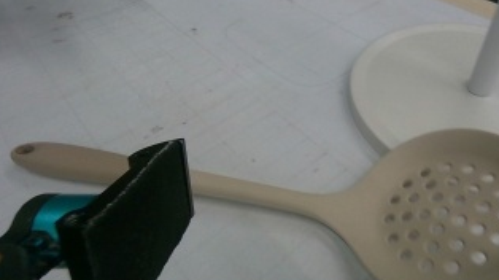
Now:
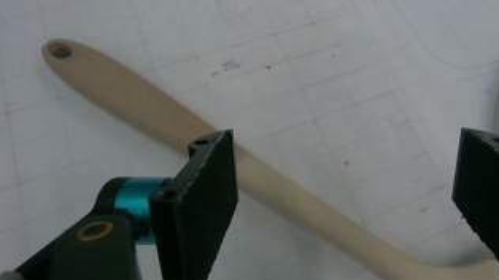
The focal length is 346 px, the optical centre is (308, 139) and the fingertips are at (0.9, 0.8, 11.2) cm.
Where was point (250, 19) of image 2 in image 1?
[165, 100]
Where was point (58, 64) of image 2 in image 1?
[24, 158]
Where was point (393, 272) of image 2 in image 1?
[304, 208]
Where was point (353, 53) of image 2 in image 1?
[242, 98]
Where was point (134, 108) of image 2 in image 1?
[88, 167]
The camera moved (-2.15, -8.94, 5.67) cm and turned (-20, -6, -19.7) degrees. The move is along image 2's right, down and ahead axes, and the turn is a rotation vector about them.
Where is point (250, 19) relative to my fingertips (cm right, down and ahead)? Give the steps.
Same point in image 1: (165, 100)
Lens distortion: small
Without the rotation = (165, 100) rotated by (20, 6, 19.7) degrees = (235, -73)
Disparity in y = -73 - 19 = -92 px
Pixels from centre = -73 - 139 = -212 px
Depth = (focal length * move down - pixels from centre * move ahead) / disparity = (346 * (-8.94) - (-212) * 5.67) / (-92) = (-3093.24 - (-1202.04)) / (-92) = -1891.2 / (-92) = 20.6 cm
Right of the camera = (x - centre x) * depth / focal length = (250 - 308) * 20.6 / 346 = -3.5 cm
Down from the camera = (y - centre y) * depth / focal length = (19 - 139) * 20.6 / 346 = -7.1 cm
Offset = (right, down, depth) - fingertips = (-3.5, -7.1, 20.6) - (0.9, 0.8, 11.2) = (-4.4, -7.9, 9.4) cm
Between the fingers? no
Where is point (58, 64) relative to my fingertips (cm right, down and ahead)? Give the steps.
Same point in image 1: (24, 158)
Lens distortion: small
Without the rotation = (24, 158) rotated by (20, 6, 19.7) degrees = (89, -55)
Disparity in y = -55 - 64 = -119 px
Pixels from centre = -55 - 139 = -194 px
Depth = (focal length * move down - pixels from centre * move ahead) / disparity = (346 * (-8.94) - (-194) * 5.67) / (-119) = (-3093.24 - (-1099.98)) / (-119) = -1993.26 / (-119) = 16.8 cm
Right of the camera ≈ -12.3 cm
Down from the camera ≈ -3.7 cm
Offset = (right, down, depth) - fingertips = (-12.3, -3.7, 16.8) - (0.9, 0.8, 11.2) = (-13.2, -4.5, 5.6) cm
Between the fingers? no
